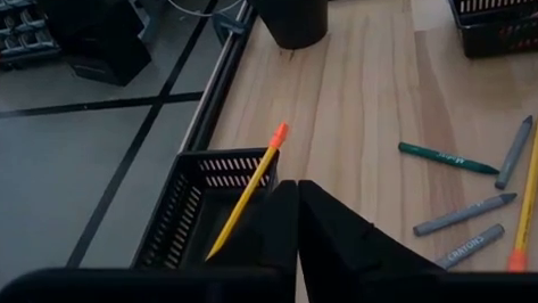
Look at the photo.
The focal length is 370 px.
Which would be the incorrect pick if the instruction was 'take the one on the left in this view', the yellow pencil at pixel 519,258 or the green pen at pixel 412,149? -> the yellow pencil
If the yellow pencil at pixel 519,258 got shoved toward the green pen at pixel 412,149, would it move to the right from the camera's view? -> no
